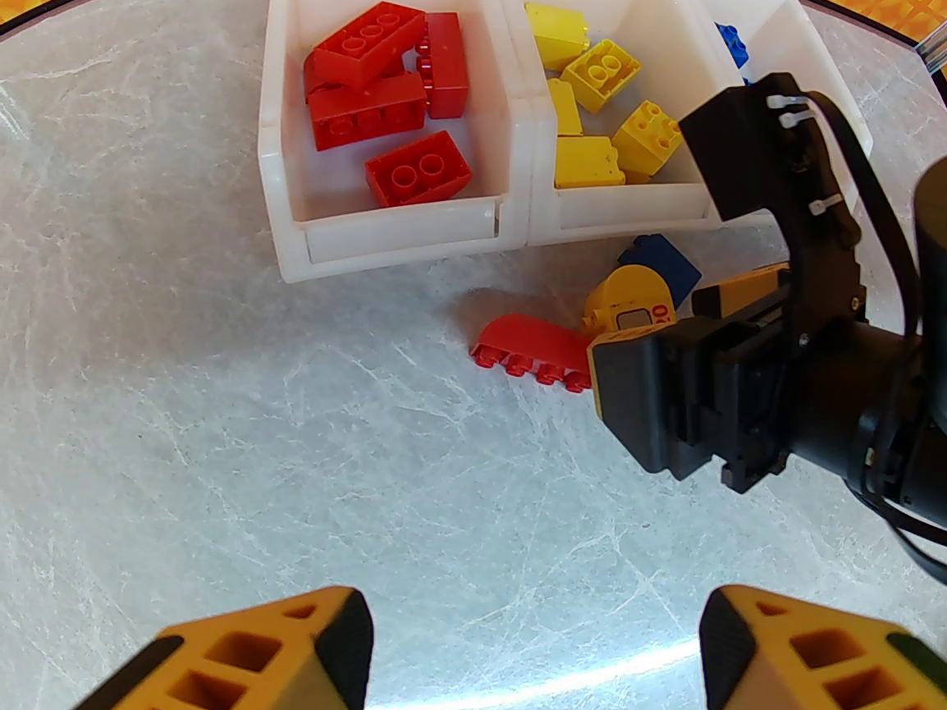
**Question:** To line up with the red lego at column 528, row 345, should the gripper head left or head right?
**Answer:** right

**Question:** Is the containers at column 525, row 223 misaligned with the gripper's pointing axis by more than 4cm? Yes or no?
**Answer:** no

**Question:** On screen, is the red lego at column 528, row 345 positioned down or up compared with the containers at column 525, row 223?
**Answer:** down

